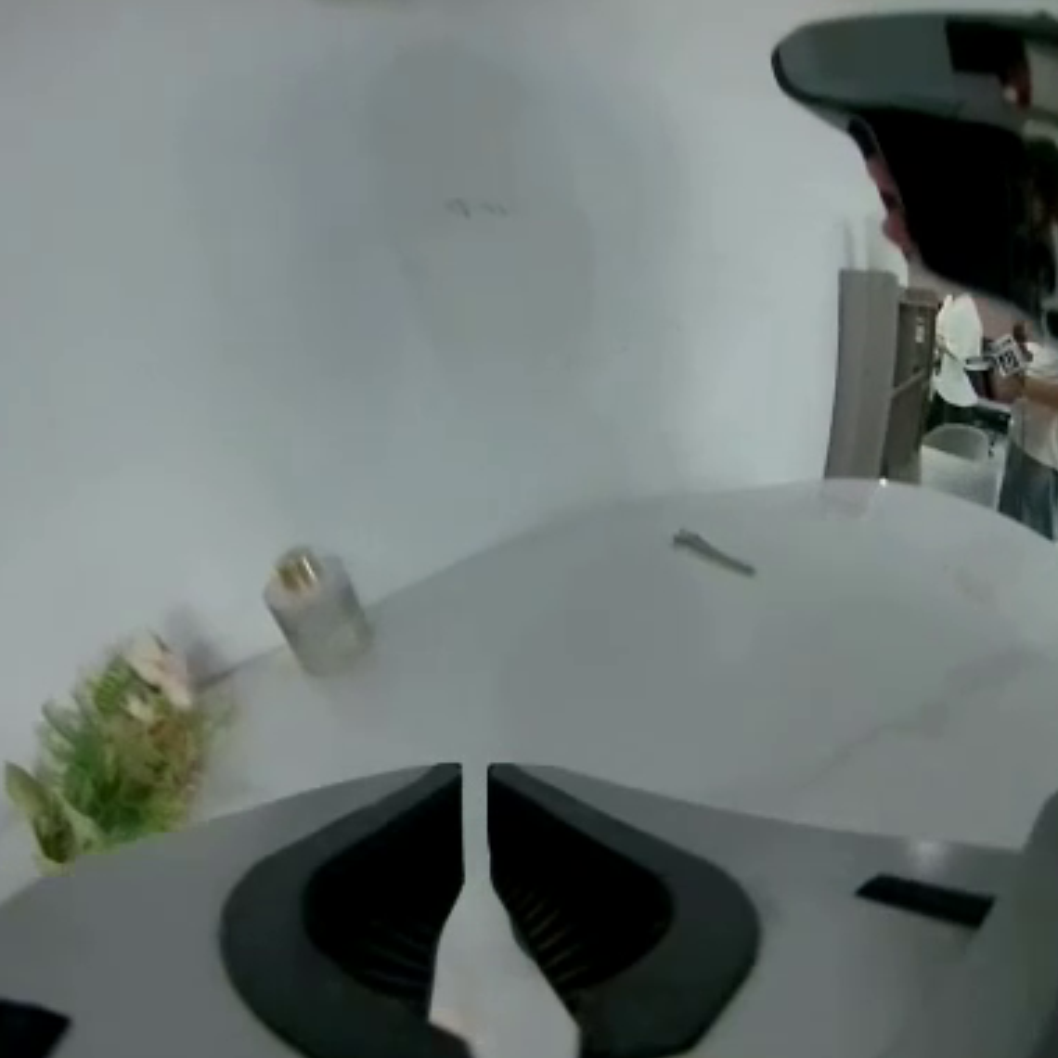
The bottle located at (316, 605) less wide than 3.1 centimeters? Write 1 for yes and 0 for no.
0
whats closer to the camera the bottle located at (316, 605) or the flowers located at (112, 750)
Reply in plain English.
Between the bottle located at (316, 605) and the flowers located at (112, 750), the lens is nearest to the flowers.
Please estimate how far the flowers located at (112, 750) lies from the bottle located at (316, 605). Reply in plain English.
Between the flowers located at (112, 750) and the bottle located at (316, 605), the distance is 16.5 centimeters.
